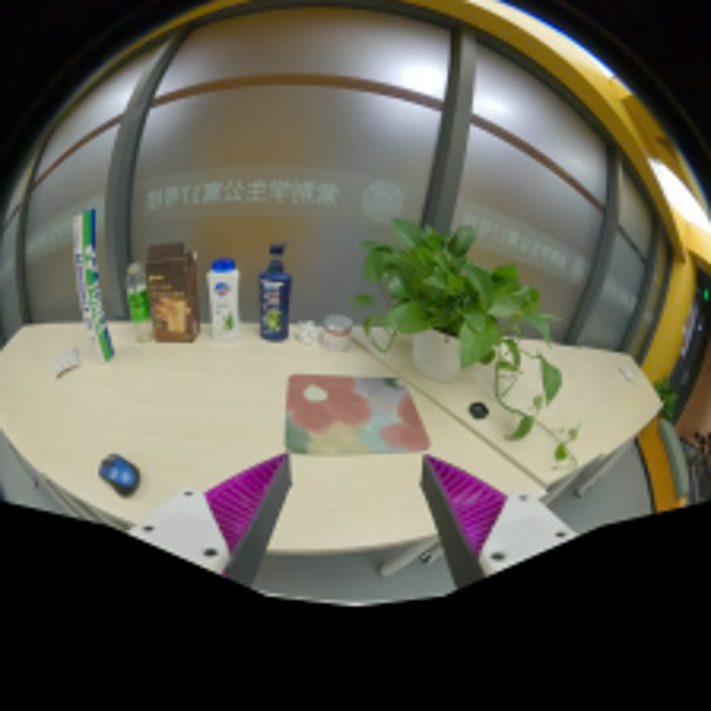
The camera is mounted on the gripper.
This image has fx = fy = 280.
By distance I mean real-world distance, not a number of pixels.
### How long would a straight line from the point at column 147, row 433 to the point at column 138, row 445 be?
approx. 1.3 inches

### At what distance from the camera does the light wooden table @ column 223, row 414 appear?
approx. 17.9 inches

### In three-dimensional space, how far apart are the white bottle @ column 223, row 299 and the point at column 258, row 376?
approx. 8.0 inches

